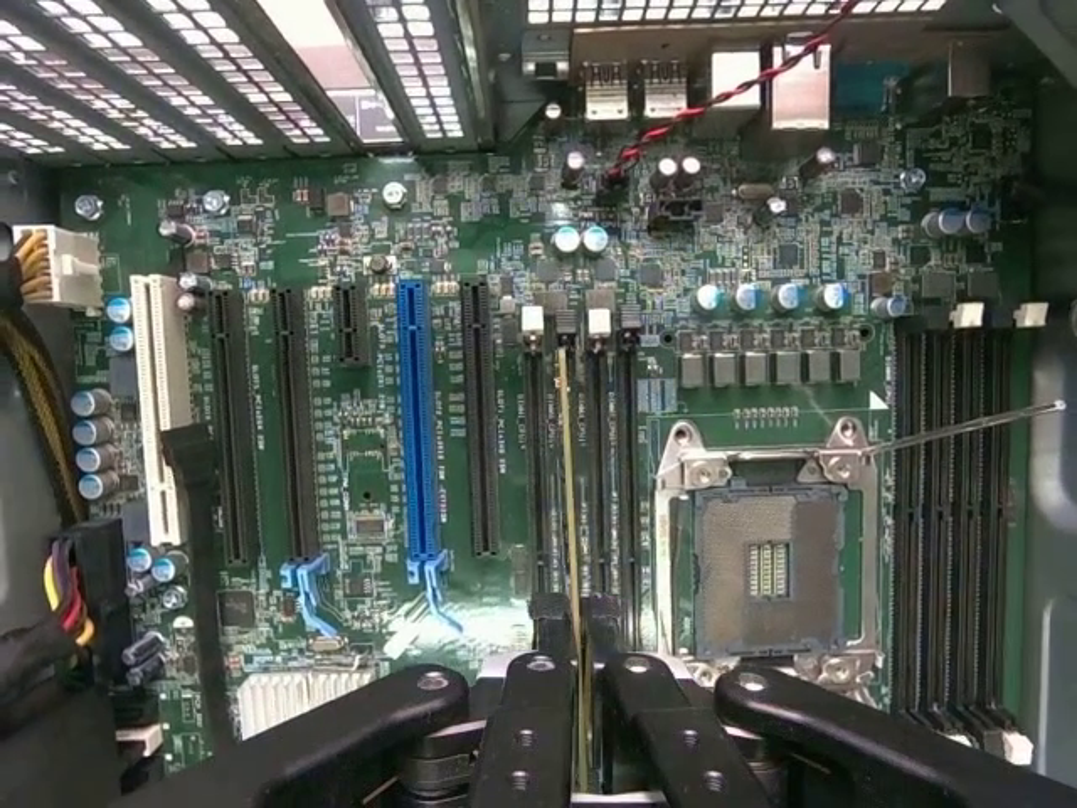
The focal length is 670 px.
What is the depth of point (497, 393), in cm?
22.1
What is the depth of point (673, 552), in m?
0.225
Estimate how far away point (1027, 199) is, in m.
0.217
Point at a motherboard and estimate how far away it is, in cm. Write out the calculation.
Location: (488, 382)
Opposite edges: (104, 464), (1025, 397)
Size in the image = sqrt((1025 - 104)^2 + (464 - 397)^2) = 923 px
Real size ≈ 31.3 cm
Distance from the camera = focal length * real size / size in the image = 670 * 31.3 / 923 = 22.7 cm
